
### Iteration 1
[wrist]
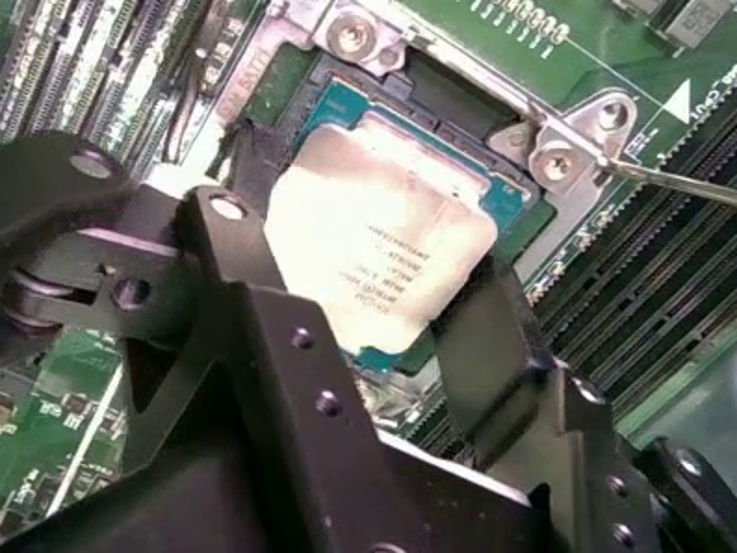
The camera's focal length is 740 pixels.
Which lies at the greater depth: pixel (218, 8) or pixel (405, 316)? pixel (405, 316)
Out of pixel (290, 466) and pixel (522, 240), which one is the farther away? pixel (522, 240)
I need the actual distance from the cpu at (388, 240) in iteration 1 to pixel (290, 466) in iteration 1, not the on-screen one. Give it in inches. 3.2

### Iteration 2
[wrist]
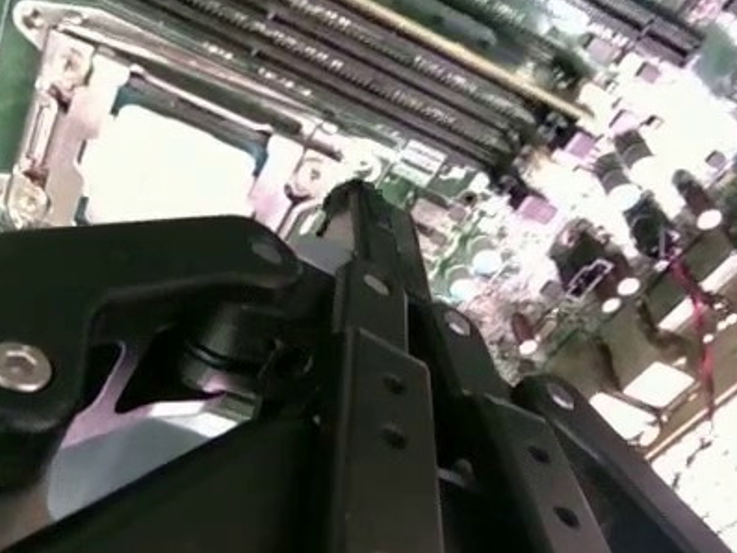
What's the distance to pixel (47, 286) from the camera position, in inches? 3.3
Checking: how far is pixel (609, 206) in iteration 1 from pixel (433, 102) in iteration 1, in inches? 1.7
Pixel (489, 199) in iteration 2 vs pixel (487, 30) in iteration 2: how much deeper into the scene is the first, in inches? 1.8
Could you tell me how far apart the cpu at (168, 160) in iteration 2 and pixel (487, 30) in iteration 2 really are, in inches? 3.5
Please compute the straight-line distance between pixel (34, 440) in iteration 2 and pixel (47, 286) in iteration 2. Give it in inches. 0.8
